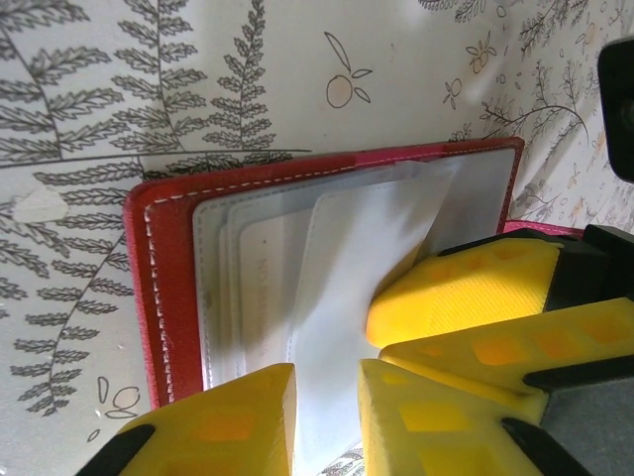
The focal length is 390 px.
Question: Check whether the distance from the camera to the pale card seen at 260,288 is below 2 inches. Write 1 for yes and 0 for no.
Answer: 0

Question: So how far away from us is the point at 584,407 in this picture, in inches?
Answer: ~2.9 inches

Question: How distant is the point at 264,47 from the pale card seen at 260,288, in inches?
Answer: ~2.1 inches

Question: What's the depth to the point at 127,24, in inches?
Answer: ~2.5 inches

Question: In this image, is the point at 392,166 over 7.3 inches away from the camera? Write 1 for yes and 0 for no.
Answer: 0

